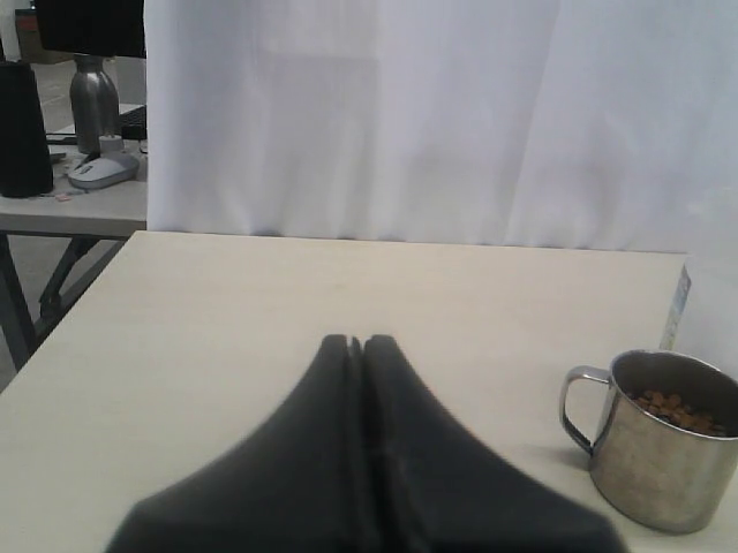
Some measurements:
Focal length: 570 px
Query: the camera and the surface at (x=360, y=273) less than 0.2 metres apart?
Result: no
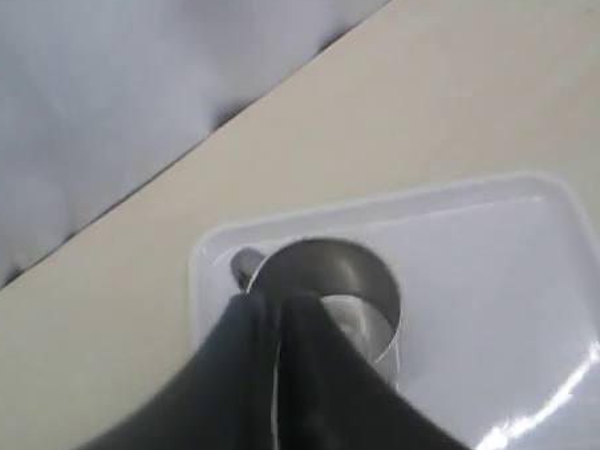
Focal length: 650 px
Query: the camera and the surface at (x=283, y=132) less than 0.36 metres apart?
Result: no
